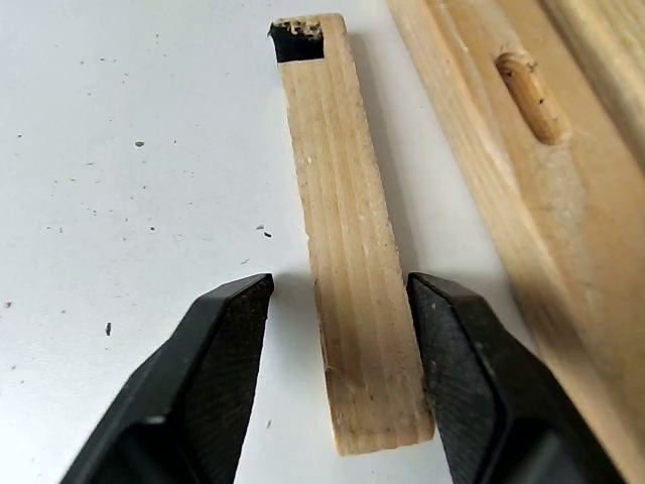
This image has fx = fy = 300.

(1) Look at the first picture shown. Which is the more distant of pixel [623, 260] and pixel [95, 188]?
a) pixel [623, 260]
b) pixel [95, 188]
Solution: b) pixel [95, 188]
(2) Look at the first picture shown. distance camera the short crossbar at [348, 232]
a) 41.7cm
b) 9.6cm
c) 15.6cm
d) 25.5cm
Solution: b) 9.6cm
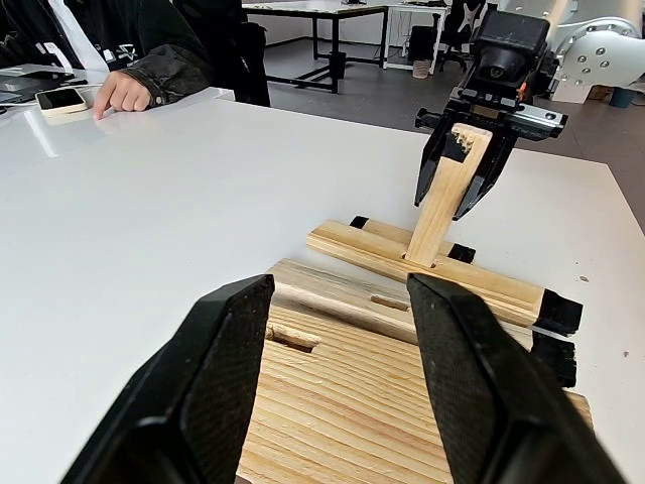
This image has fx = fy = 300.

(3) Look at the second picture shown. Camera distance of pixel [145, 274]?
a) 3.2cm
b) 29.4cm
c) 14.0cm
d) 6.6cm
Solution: b) 29.4cm
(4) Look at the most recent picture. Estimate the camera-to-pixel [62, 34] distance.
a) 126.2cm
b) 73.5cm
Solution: b) 73.5cm
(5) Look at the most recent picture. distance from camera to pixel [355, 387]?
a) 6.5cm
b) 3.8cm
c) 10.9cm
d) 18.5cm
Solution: d) 18.5cm
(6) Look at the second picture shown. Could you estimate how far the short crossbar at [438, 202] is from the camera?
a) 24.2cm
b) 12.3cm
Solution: a) 24.2cm
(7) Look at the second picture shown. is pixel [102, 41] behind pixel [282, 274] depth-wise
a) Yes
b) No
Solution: a) Yes
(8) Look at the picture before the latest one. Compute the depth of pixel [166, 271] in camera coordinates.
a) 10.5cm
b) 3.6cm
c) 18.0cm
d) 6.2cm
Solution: a) 10.5cm
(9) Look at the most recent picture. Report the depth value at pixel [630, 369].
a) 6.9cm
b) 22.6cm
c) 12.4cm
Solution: b) 22.6cm
